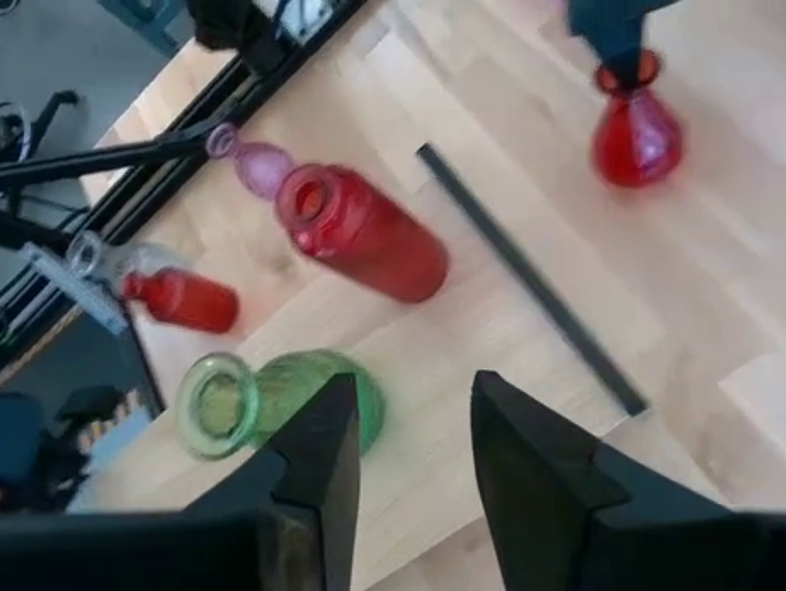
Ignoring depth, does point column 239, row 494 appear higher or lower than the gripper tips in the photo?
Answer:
lower
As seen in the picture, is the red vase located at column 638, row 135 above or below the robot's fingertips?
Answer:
above
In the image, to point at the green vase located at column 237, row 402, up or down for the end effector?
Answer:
down
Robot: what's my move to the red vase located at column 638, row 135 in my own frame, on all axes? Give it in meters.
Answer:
0.198 to the right, 0.029 up and 0.336 forward
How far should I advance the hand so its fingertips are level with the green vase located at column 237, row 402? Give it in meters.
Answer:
0.136
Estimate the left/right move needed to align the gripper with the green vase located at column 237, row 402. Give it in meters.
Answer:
0.071 to the left
